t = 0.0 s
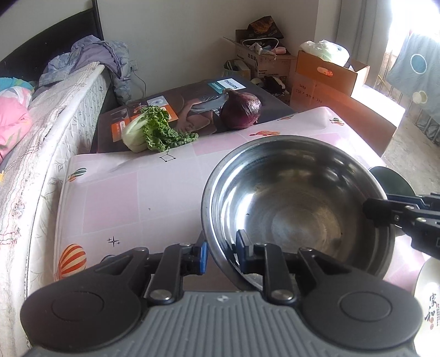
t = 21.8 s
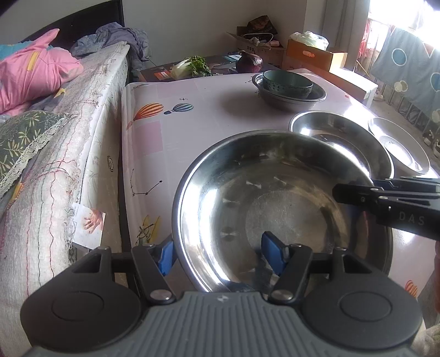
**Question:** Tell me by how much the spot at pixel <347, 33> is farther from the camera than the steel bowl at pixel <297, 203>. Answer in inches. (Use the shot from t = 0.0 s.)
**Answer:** Around 27.5 inches

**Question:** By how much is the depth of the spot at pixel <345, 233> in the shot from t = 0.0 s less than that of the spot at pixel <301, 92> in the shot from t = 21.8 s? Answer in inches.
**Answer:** 8.1 inches

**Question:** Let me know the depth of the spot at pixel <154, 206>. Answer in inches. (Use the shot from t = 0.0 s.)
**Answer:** Around 11.2 inches

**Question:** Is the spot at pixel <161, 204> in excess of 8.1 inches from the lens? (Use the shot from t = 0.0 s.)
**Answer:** Yes

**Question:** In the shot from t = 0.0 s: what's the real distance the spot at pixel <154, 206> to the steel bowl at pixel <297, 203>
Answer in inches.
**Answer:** Around 7.8 inches

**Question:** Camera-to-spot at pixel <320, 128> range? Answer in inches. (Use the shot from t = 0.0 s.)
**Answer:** Around 15.9 inches

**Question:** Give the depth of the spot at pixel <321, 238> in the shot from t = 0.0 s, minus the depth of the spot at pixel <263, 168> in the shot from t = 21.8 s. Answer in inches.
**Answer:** -1.2 inches

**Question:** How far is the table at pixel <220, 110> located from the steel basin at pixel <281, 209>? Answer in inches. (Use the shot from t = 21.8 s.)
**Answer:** Around 11.3 inches

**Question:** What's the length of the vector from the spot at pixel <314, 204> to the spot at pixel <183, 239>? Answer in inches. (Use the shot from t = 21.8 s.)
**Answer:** Around 5.2 inches

